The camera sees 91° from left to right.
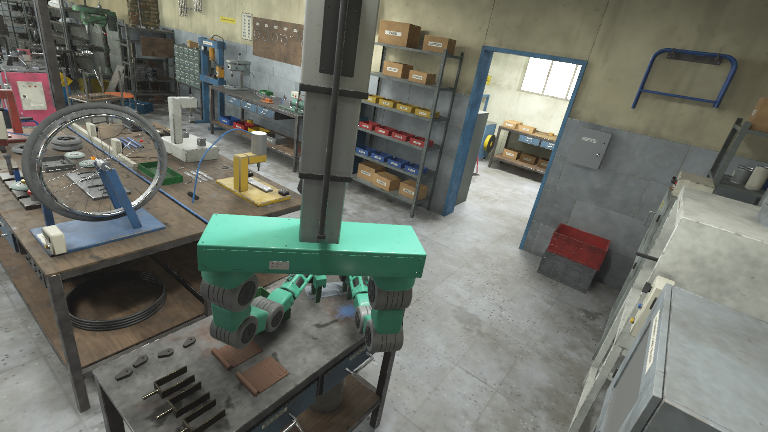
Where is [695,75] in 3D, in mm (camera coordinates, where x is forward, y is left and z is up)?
(3229, -2645, 1193)

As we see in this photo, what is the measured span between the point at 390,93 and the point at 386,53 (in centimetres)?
51.1

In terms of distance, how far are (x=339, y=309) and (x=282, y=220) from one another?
720mm

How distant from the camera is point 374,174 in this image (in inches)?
201.33

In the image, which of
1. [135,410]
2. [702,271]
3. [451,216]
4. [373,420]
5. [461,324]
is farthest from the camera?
[451,216]

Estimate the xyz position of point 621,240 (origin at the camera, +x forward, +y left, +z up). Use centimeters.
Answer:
(384.9, -240.4, -24.8)

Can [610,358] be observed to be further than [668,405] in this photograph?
Yes

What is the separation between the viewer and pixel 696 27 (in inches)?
124.21

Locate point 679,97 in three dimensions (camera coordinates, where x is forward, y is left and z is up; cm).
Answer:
(318.7, -247.7, 99.3)

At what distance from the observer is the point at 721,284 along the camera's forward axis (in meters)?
1.52

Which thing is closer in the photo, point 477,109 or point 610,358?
point 610,358

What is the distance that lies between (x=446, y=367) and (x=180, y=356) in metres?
1.81

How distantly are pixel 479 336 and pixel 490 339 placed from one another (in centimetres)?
8.6

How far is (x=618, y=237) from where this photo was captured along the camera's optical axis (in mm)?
3859

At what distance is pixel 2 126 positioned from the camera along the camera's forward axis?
8.819 ft

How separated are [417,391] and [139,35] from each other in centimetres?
893.1

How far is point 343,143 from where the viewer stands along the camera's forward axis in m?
0.91

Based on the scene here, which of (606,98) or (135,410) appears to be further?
(606,98)

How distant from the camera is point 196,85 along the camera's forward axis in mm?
7374

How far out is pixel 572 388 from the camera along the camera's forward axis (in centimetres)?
263.1

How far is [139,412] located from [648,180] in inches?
163.87

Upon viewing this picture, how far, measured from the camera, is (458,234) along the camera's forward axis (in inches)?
181.99

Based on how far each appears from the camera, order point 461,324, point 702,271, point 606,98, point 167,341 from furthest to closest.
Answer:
point 606,98 → point 461,324 → point 702,271 → point 167,341
